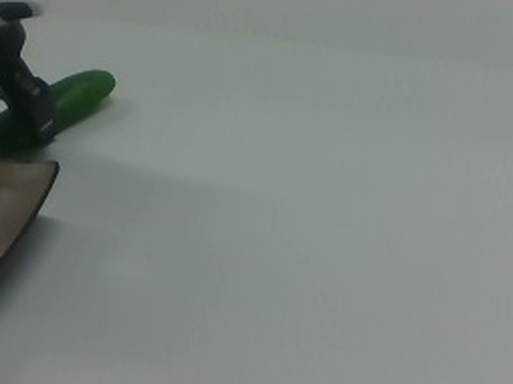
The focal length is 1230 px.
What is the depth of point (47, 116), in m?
1.250
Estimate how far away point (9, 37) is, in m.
1.196
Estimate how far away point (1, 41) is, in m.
1.190
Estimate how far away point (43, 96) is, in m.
1.216
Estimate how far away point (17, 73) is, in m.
1.222
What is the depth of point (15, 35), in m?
1.204
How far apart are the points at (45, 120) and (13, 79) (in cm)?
5.9
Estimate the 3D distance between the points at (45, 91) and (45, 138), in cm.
8.9
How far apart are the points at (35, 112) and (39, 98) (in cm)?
1.8
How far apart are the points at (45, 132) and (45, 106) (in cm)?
5.8
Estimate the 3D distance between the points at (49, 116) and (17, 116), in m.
0.089
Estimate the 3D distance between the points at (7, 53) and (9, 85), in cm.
4.7
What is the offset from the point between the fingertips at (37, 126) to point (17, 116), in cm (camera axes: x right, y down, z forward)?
-2.3, -1.1, 0.8
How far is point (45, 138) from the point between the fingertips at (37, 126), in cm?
3.7
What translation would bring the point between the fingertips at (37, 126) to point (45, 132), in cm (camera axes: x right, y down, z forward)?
1.2, 0.5, -4.1
